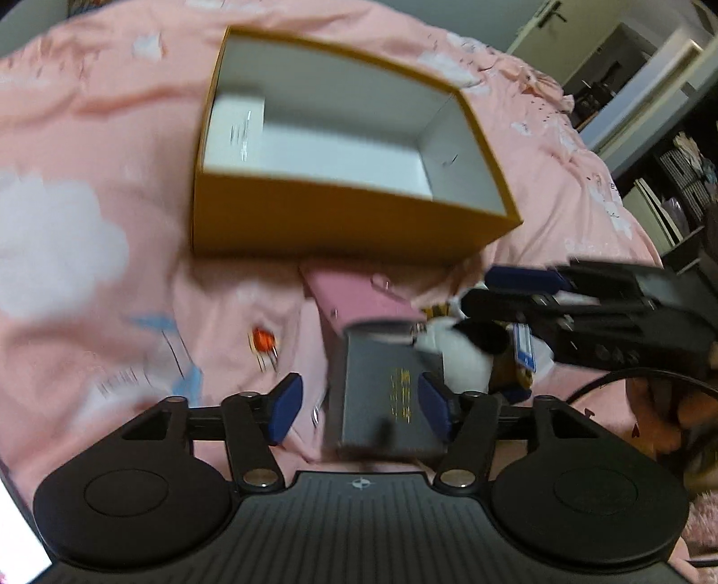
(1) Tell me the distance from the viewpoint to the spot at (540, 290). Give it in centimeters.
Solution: 19.0 centimeters
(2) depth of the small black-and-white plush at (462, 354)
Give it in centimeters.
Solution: 23.7 centimeters
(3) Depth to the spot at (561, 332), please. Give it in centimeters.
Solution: 12.5 centimeters
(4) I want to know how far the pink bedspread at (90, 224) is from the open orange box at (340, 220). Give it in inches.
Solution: 6.8 inches
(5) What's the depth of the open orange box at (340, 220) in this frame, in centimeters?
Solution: 24.4 centimeters
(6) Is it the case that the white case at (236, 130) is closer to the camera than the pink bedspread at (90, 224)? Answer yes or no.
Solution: no
